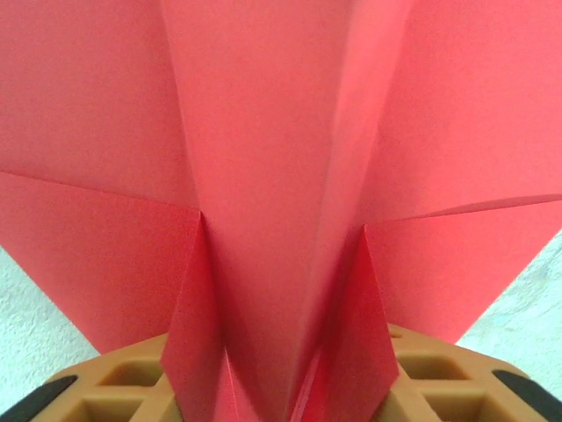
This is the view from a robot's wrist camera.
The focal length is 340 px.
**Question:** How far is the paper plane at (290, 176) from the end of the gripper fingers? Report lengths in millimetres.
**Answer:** ~48 millimetres

